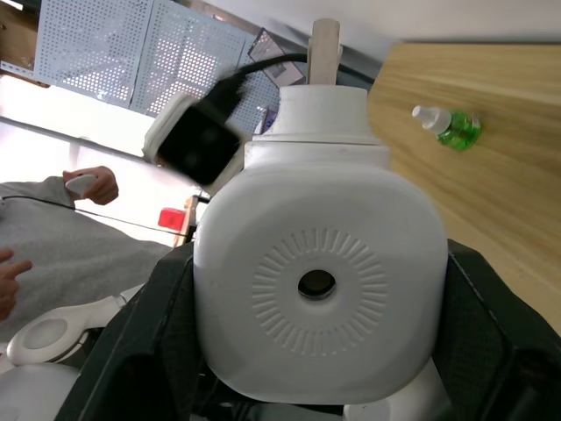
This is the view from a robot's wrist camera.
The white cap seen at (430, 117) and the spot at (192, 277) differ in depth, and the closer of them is the spot at (192, 277).
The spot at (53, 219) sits 0.811 metres from the camera.
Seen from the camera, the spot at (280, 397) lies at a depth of 0.081 metres.
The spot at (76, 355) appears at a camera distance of 0.354 metres.
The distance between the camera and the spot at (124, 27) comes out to 1.272 metres.
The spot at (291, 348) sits 0.078 metres from the camera.
